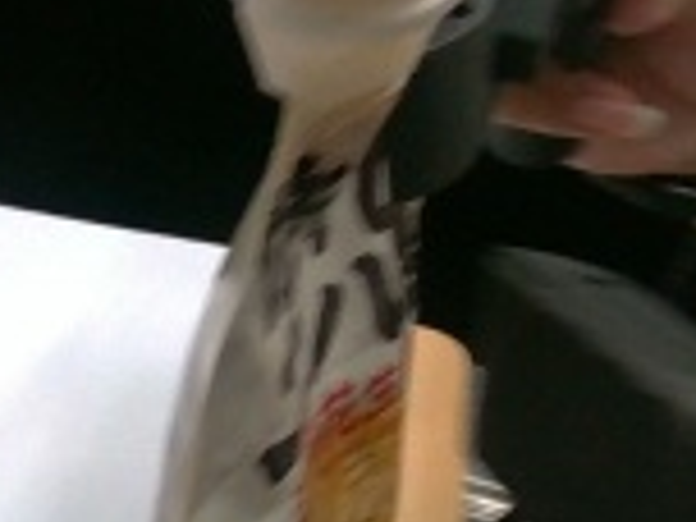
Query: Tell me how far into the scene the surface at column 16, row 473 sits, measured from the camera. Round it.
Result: Its depth is about 38 centimeters.
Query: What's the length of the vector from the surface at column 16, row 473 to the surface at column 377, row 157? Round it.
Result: Best guess: 30 centimeters.
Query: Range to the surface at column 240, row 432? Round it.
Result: 10 centimeters.
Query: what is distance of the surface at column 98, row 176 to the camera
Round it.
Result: I'd estimate 122 centimeters.
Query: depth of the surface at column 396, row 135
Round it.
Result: Around 13 centimeters.
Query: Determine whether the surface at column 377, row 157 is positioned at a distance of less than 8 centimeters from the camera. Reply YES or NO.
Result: NO
